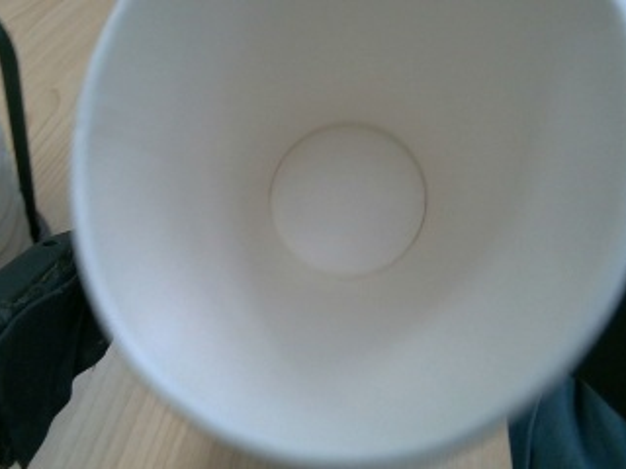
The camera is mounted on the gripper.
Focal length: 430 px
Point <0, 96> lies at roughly 27 cm from the camera.
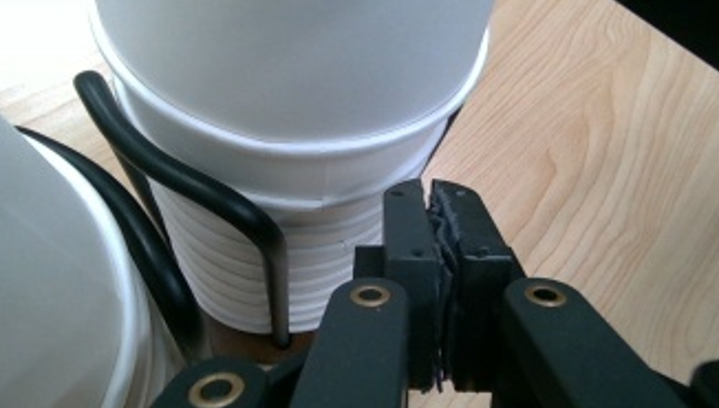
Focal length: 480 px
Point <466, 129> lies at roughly 30 cm from the camera.
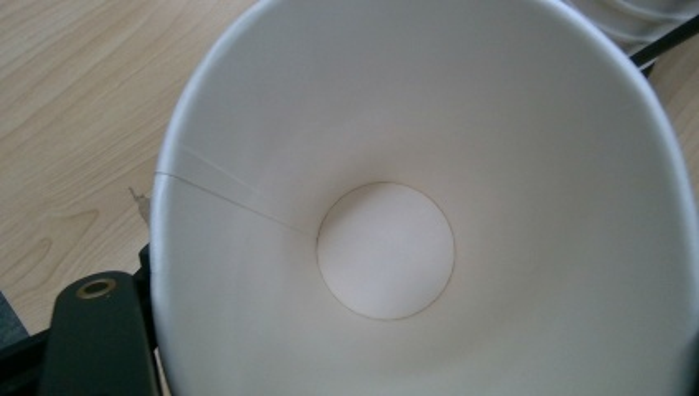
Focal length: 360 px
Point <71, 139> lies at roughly 19 cm from the camera.
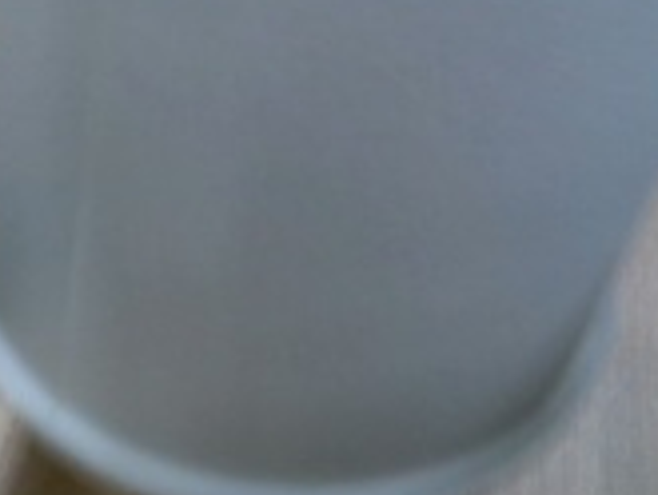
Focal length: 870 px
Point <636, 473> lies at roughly 18 cm from the camera.
